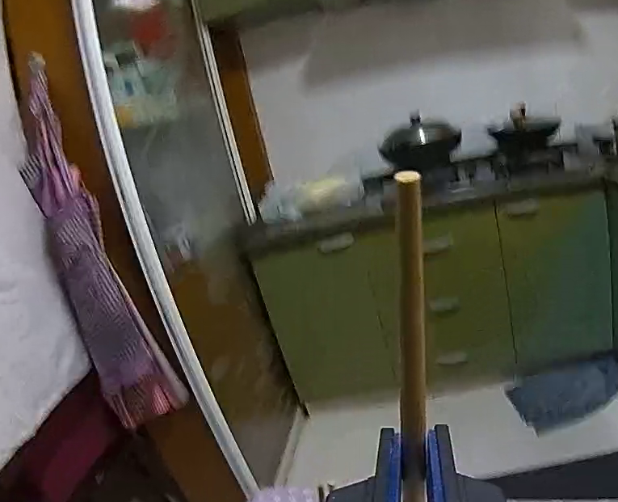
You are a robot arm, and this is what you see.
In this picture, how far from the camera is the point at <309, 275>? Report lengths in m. 1.78 meters
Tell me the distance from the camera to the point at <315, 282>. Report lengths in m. 1.79 meters
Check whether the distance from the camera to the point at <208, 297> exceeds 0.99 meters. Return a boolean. True
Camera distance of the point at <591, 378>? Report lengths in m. 1.62 meters
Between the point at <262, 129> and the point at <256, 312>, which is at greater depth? The point at <262, 129>
